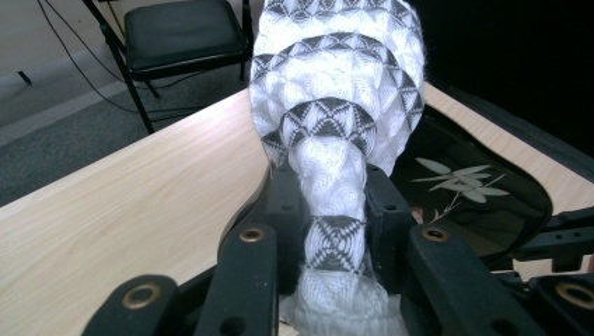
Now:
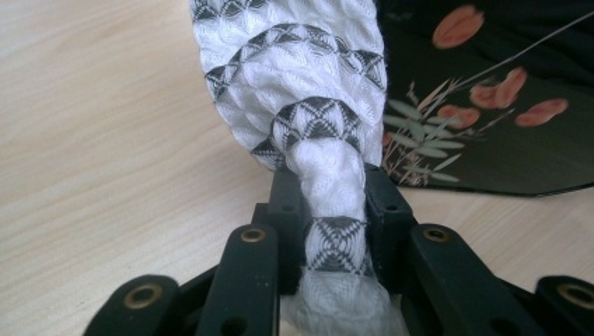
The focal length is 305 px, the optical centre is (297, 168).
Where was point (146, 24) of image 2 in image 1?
[128, 221]
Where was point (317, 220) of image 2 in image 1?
moved
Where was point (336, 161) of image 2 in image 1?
moved
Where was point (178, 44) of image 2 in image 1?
[150, 233]
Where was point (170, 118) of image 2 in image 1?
hidden
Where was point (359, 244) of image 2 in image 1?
moved
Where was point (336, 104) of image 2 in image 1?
moved
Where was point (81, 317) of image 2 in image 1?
out of view
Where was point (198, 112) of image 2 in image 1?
hidden
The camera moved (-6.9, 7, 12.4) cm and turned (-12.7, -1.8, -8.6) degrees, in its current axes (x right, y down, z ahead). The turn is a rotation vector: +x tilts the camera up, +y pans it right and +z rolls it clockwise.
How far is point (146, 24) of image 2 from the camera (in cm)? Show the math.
In image 1: (128, 221)
Lens distortion: small
Without the rotation = (128, 221) rotated by (12.7, 1.8, 8.6) degrees = (140, 128)
Shift in y = 128 − 24 = 104 px
Pixels from centre = 128 − 168 = -40 px
Depth = (focal length × move down − pixels from centre × move ahead) ÷ shift = (305 × 7 − (-40) × 12.4) ÷ 104 = (2135 − (-496)) ÷ 104 = 2631 ÷ 104 = 25.3 cm
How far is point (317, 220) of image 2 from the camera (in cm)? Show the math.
In image 1: it moved, so can't triangulate
Depth ≈ 7.8 cm
